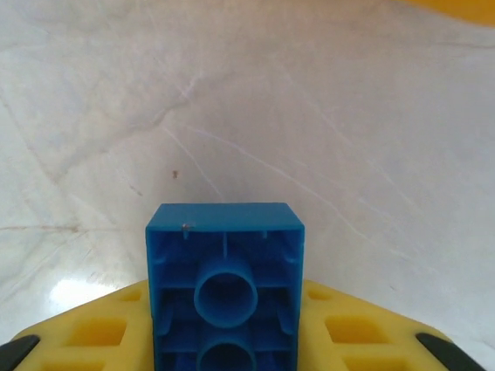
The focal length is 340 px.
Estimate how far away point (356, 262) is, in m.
0.108
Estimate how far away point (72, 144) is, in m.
0.104
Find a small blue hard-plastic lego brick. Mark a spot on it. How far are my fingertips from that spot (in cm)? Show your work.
Where the fingertips would meet: at (224, 299), depth ≈ 9.3 cm
Small blue hard-plastic lego brick: at (226, 260), depth ≈ 6.9 cm
Forward = object depth - fingertip depth = 6.9 - 9.3 = -2.4 cm
Right of the fingertips ≈ 0.0 cm
Down from the fingertips ≈ -1.7 cm
Total distance = √(forward² + right² + down²) = √((-2.4)² + 0.0² + (-1.7)²) = 2.9 cm
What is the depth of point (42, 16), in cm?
9.9
